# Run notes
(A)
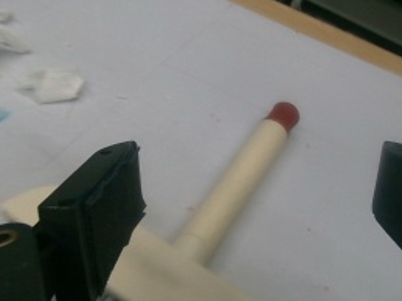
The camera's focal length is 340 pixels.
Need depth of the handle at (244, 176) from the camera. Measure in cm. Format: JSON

{"answer_cm": 21.0}

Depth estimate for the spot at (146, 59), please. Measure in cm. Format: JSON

{"answer_cm": 28.4}

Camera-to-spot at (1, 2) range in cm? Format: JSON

{"answer_cm": 29.7}

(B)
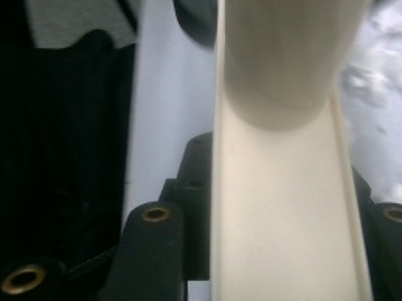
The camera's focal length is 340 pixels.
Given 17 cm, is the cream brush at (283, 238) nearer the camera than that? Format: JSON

{"answer": true}

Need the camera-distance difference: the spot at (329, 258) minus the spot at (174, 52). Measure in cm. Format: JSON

{"answer_cm": -16.9}

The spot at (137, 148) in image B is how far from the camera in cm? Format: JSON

{"answer_cm": 20.1}

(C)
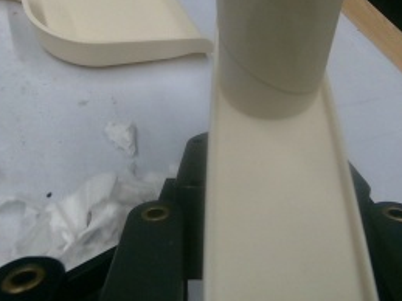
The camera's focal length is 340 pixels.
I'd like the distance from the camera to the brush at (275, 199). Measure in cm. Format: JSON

{"answer_cm": 7.5}

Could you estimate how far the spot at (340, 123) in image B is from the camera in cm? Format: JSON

{"answer_cm": 8.7}

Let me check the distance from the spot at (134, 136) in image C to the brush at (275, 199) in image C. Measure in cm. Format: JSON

{"answer_cm": 11.5}

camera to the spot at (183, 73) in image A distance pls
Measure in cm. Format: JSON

{"answer_cm": 28.1}

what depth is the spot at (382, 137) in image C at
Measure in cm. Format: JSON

{"answer_cm": 21.5}

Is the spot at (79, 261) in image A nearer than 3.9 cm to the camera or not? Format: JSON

{"answer": false}

